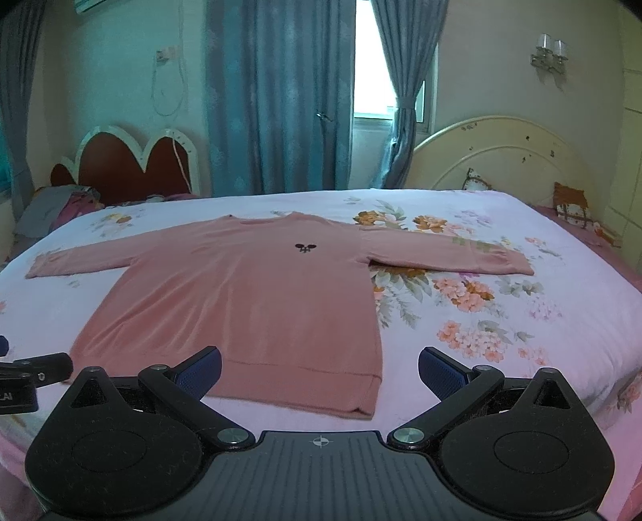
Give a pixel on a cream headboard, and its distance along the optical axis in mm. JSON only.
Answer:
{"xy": [498, 156], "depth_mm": 1561}

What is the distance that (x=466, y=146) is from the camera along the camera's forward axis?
1.560 m

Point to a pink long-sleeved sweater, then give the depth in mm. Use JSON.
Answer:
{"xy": [249, 305], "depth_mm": 464}

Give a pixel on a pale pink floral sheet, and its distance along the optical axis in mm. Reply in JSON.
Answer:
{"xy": [502, 321], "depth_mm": 425}

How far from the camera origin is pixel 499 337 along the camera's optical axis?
396 millimetres

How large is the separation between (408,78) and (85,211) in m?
2.036

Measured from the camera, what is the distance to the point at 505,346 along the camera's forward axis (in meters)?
0.378

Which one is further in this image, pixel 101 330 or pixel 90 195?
pixel 90 195

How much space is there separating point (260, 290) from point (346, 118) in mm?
1332

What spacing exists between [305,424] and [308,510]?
291 millimetres

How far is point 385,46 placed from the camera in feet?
4.136

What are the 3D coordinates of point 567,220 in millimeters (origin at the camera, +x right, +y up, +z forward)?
(1887, 393, 1589)

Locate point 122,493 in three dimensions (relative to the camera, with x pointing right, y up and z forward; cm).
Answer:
(-3.4, -3.9, 3.3)

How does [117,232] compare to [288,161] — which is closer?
[117,232]

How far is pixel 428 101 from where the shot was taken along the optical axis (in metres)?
1.506

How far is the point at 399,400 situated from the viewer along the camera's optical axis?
32.9 centimetres

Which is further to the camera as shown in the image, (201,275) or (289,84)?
(289,84)

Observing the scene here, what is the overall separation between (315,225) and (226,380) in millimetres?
477

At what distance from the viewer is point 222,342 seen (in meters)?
0.390

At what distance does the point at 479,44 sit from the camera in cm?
124.0
